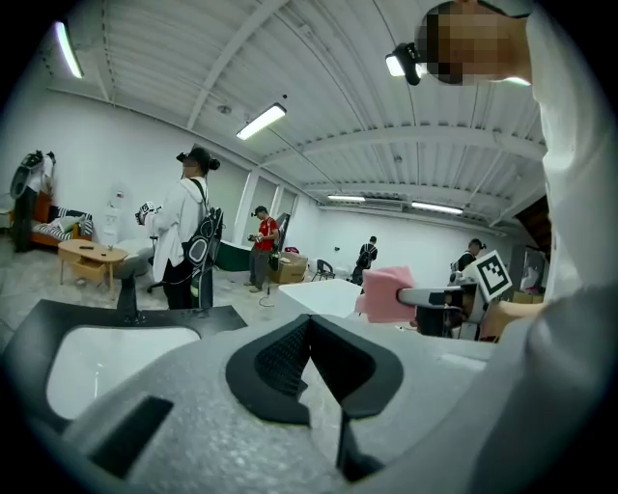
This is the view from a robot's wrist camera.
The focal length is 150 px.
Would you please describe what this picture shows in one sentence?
A wide-angle view past a gripper shows a large white-walled room where several people, some wearing head-mounted gear and backpacks, stand among tables and other furniture.
What is the depth value of the cloth at pixel 385,293?
0.23 meters.
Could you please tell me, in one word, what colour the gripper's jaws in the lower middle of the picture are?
Black
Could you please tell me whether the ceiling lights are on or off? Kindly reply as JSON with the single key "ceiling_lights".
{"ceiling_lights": "on"}
